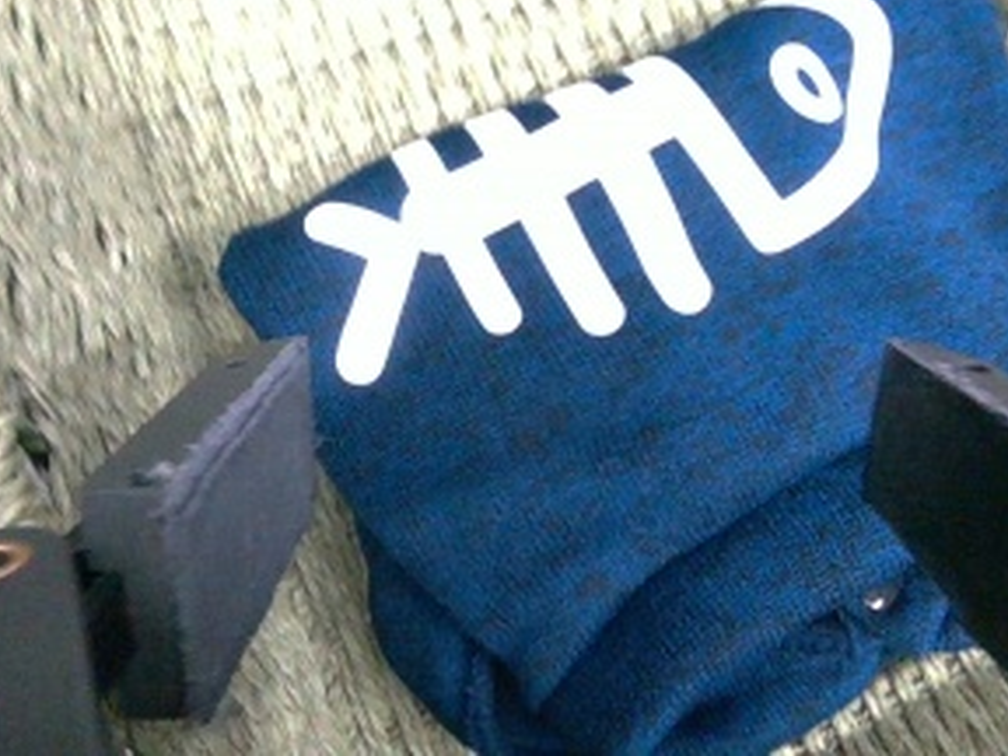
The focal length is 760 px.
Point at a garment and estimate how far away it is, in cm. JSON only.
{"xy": [600, 292], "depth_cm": 16.3}
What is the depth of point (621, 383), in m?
0.161
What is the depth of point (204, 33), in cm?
22.1
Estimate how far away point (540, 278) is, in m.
0.163
